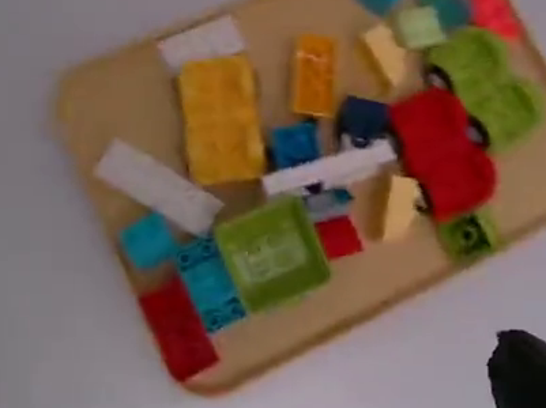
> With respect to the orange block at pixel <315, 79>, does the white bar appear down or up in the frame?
down
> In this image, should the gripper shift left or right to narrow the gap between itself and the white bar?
right
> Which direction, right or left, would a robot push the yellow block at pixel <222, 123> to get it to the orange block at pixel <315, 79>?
right
